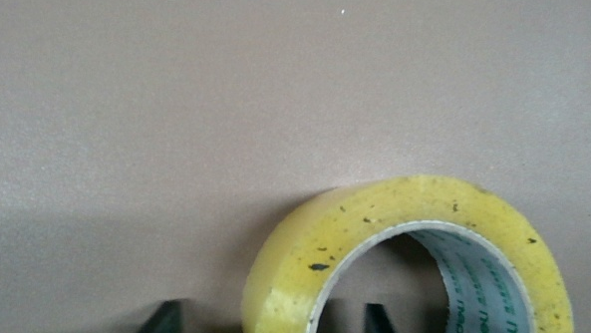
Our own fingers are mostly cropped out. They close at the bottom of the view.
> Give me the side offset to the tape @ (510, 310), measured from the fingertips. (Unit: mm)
right 88 mm
